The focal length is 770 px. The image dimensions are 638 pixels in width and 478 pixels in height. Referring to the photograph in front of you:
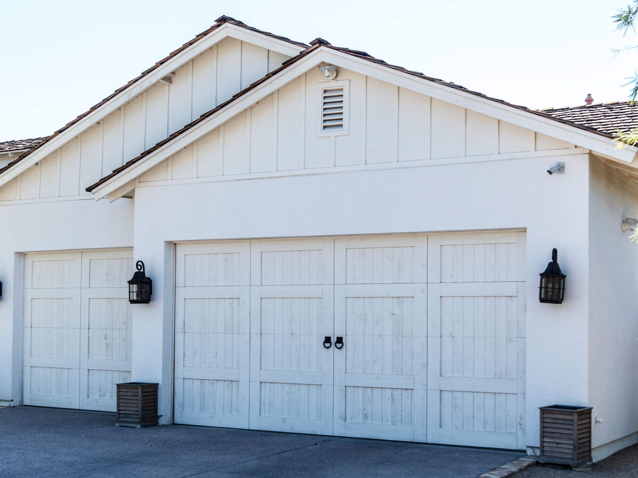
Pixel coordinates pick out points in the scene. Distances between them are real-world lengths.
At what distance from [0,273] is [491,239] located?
811cm

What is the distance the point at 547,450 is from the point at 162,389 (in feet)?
16.6

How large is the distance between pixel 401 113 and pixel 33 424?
6489 mm

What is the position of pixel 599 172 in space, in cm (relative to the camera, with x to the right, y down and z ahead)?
(302, -72, 833)

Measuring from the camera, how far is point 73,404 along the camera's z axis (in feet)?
38.8

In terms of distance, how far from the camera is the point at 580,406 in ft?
25.7

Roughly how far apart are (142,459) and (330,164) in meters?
4.00

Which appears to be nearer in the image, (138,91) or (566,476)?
(566,476)

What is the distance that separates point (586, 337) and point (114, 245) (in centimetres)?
690

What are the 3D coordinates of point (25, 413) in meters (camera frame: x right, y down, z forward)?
(-4.39, 2.62, 11.42)

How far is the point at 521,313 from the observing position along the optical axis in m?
8.35

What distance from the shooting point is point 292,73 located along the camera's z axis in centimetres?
933

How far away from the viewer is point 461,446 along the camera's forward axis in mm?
8516

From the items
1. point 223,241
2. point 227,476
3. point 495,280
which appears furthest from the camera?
point 223,241

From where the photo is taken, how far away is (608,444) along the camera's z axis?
27.6ft

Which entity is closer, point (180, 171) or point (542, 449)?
point (542, 449)

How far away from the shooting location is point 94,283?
11.8 m

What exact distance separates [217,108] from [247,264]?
204cm

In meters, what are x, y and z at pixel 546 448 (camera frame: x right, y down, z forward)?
(2.27, 2.09, 7.68)

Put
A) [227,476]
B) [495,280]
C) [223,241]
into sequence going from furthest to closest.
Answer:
[223,241] → [495,280] → [227,476]

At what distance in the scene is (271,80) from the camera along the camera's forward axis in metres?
9.41

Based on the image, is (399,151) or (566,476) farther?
(399,151)

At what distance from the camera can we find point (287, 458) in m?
8.03
